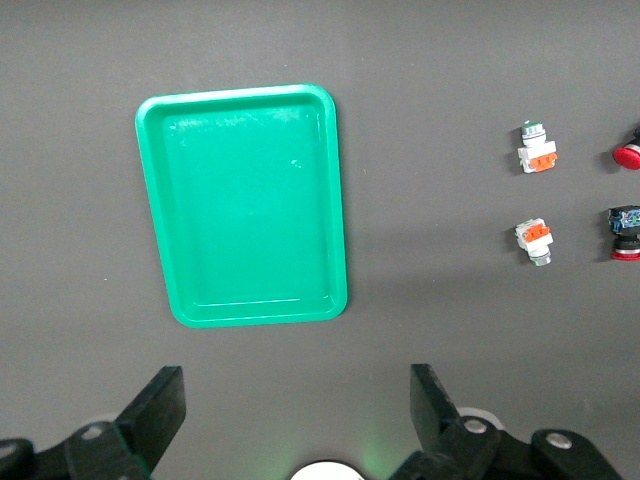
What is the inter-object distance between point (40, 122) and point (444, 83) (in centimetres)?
55.7

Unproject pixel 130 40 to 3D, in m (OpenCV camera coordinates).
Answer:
(-0.253, -0.268, 0.505)

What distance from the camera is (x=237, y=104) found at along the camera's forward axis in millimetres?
517

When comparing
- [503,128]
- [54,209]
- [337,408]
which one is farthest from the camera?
[337,408]

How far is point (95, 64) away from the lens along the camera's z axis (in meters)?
0.512

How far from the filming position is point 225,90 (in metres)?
0.506

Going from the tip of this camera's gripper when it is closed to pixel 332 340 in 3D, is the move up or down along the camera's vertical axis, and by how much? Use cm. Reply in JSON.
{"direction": "down", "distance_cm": 9.2}

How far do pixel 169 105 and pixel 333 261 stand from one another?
0.305 meters

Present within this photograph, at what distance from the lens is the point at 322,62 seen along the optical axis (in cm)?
51.0

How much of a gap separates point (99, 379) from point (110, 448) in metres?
0.658

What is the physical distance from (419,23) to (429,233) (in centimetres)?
28.2

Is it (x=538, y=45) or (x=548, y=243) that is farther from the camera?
(x=548, y=243)

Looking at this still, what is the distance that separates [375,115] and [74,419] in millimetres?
709

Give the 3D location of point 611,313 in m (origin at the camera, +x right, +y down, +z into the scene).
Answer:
(0.455, 0.109, 0.605)

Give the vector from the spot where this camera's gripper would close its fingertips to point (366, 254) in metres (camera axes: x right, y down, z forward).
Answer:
(0.075, -0.047, 0.417)

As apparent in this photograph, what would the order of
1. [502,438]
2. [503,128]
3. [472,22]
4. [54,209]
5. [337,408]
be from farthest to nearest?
[337,408] > [54,209] > [503,128] > [472,22] > [502,438]

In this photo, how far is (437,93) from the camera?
0.520 metres

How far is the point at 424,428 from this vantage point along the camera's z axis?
5.04 inches

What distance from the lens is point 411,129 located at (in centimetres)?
53.3

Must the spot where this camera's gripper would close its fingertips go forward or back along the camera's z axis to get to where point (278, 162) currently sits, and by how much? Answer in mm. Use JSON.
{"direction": "forward", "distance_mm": 380}

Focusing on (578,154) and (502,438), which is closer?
(502,438)

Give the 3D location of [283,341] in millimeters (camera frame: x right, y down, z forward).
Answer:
(-63, 156, 621)

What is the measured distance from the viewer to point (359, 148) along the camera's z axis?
54.0cm

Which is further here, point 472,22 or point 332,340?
point 332,340

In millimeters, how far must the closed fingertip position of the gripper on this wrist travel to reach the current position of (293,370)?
495

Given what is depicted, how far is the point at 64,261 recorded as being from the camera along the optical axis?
1.926 ft

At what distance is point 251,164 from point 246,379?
1.152ft
